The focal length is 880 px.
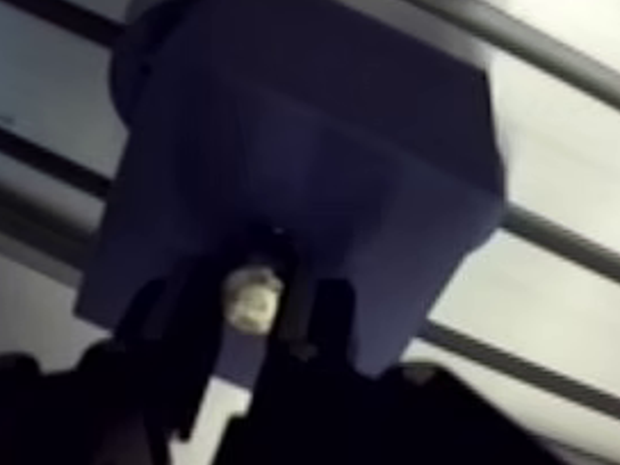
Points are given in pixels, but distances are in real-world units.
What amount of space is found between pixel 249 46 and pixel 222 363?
0.073m

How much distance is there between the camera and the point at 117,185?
17.9 cm

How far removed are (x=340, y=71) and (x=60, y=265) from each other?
0.449 ft

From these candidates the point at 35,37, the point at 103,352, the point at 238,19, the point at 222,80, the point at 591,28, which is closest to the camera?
the point at 103,352

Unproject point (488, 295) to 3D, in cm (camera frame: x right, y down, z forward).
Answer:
(5.6, 2.0, 26.8)

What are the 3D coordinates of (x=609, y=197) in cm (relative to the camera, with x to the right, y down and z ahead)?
(8.7, -1.0, 24.4)

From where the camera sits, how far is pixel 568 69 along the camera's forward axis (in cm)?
23.2

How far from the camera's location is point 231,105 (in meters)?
0.165

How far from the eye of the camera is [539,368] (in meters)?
0.292

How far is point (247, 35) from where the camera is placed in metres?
0.179

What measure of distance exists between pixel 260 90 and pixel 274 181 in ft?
0.060

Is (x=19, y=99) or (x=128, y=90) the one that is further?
(x=19, y=99)

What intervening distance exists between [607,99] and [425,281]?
0.094 meters

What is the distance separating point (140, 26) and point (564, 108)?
11.8 cm

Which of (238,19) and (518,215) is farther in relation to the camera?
(518,215)

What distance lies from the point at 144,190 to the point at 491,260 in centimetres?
12.4

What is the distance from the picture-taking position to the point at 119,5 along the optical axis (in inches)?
9.28

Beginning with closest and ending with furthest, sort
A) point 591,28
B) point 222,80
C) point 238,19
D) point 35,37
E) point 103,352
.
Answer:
point 103,352 → point 222,80 → point 238,19 → point 591,28 → point 35,37

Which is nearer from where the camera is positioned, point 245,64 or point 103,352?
point 103,352

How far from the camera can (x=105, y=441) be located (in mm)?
118

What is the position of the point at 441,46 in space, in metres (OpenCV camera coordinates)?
(0.035, -0.050, 0.229)

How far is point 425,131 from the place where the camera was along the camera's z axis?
0.176 metres

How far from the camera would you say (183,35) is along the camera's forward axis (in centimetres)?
16.9
